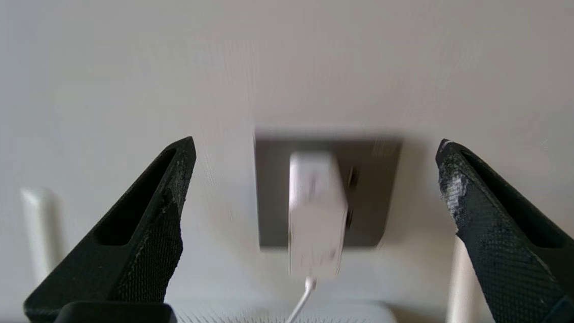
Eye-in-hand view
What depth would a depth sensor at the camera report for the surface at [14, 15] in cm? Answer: 17 centimeters
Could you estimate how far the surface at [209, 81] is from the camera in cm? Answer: 18 centimeters
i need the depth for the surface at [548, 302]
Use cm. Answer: 7 centimeters
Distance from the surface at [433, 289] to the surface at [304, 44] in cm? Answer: 21 centimeters
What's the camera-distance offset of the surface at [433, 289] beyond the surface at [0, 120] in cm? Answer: 6 centimeters
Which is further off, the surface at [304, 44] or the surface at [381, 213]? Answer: the surface at [381, 213]
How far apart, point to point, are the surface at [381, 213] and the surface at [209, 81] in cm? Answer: 14 centimeters
